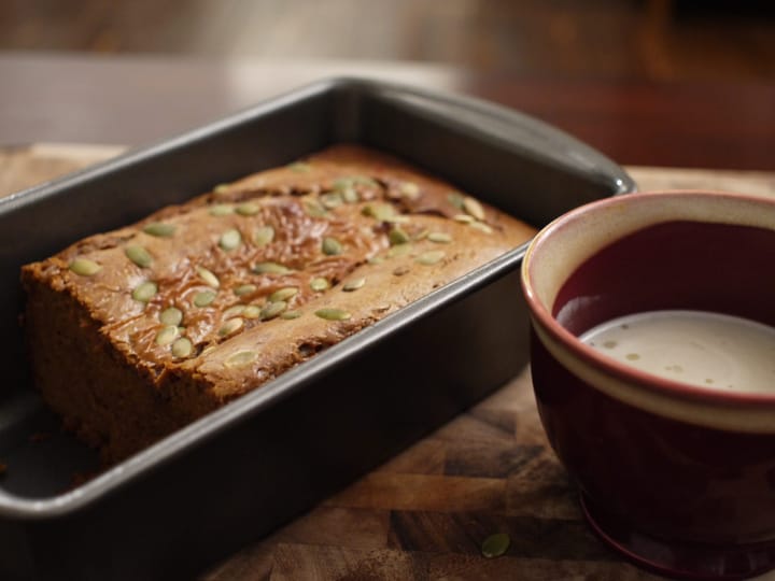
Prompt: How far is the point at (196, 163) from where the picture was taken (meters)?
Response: Approx. 0.588 meters.

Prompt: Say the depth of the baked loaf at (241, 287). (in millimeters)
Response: Approx. 536 millimeters.

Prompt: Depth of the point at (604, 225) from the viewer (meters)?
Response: Approx. 0.488 meters.

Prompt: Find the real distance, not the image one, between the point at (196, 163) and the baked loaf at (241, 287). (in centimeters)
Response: Approx. 7.4 centimeters.

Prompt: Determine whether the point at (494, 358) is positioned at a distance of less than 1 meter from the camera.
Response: Yes.

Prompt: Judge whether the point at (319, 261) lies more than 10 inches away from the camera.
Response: Yes.

